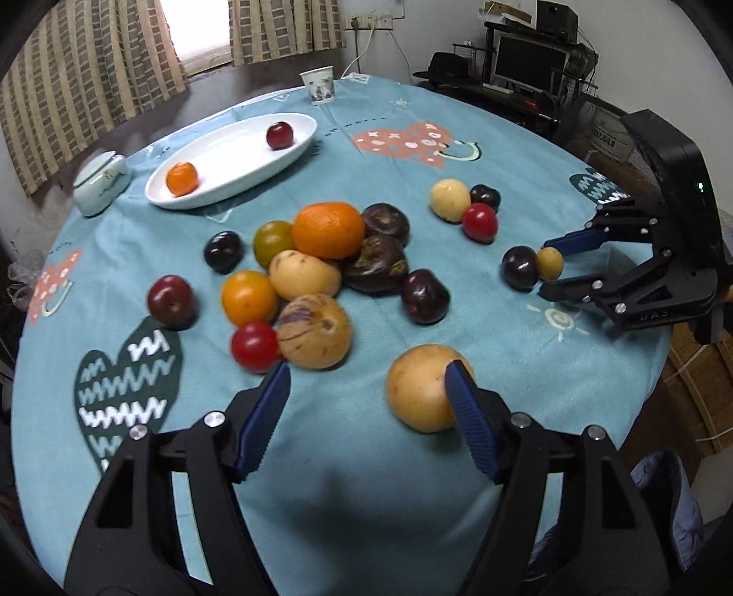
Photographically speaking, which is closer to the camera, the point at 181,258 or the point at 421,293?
the point at 421,293

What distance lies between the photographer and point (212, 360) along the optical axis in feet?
0.52

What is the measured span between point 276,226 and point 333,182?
4.53 inches

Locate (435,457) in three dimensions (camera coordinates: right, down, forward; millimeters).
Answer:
(35, 84, 121)

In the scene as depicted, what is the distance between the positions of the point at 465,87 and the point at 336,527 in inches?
53.17

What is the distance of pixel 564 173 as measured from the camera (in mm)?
296

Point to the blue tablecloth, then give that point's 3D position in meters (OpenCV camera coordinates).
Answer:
[481,330], at (0.073, 0.025, 0.167)

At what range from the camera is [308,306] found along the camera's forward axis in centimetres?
14.4

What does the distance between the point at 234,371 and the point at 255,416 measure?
9.1cm

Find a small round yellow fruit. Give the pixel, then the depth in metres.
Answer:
[549, 262], 0.179 metres

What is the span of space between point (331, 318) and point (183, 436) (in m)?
0.10

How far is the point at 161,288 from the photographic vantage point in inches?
6.36

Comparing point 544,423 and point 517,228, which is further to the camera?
point 517,228

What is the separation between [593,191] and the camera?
0.27 metres

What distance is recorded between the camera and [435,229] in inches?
9.14

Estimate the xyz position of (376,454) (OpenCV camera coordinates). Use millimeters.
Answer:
(5, 82, 124)

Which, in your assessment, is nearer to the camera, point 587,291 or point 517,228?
point 587,291

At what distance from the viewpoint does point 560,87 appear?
0.82 metres

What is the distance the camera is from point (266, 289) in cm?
16.5
